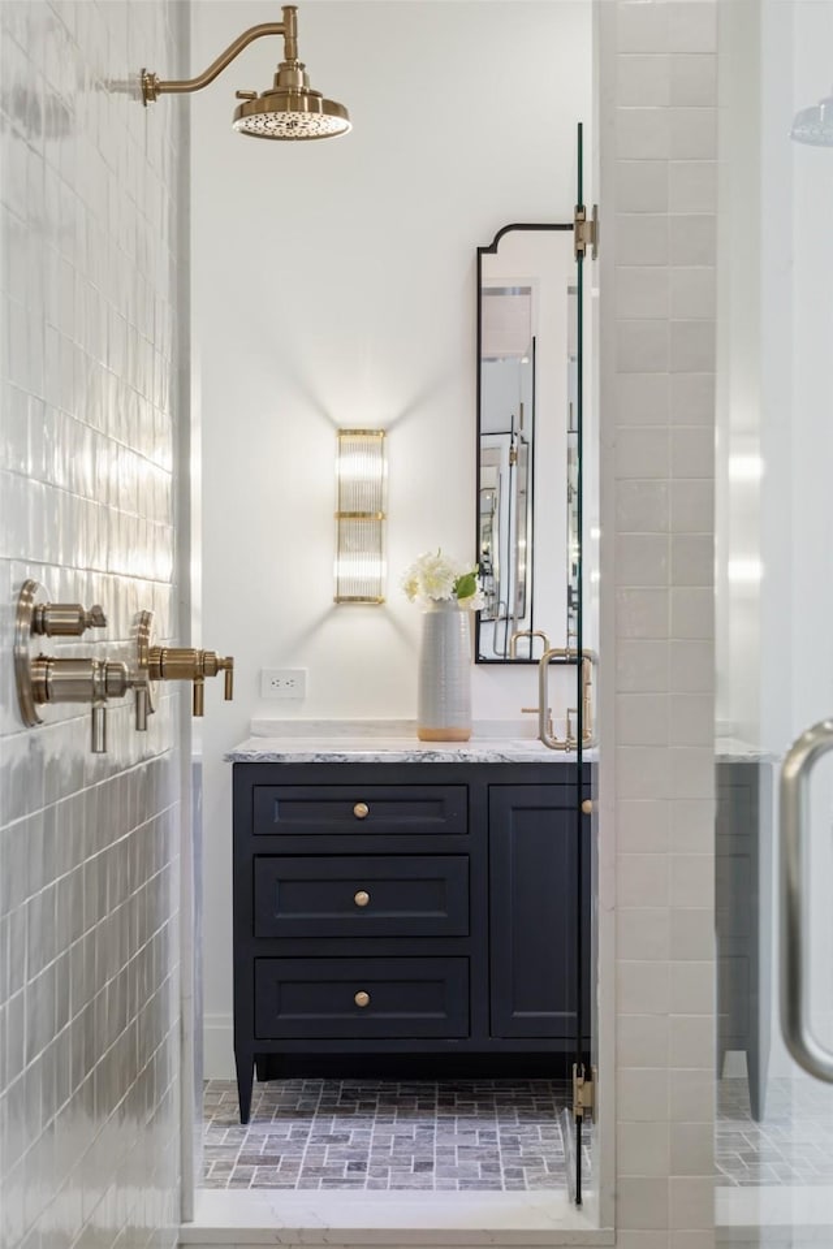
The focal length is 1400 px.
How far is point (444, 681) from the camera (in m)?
3.623
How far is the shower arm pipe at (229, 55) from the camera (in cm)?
214.6
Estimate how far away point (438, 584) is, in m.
3.643
